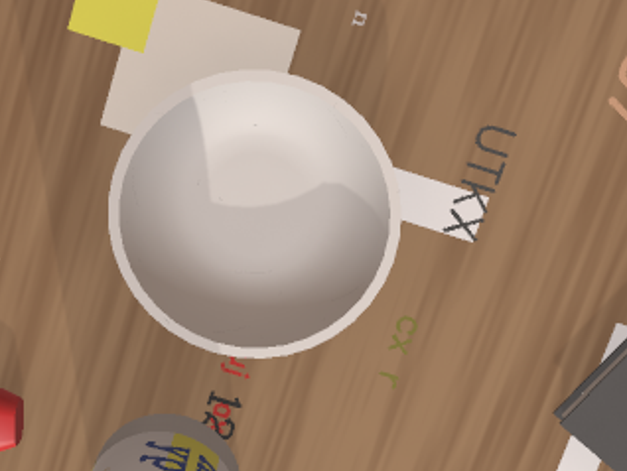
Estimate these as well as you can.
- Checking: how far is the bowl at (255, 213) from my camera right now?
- 0.329 meters
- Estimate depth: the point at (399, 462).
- 0.349 meters
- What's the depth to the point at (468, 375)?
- 0.344 meters
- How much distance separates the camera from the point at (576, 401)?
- 0.344 meters
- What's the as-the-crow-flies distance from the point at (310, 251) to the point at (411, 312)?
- 0.036 meters
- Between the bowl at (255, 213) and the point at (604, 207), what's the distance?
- 0.100 meters
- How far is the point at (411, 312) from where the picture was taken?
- 0.340 meters
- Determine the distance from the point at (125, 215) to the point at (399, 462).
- 0.114 meters
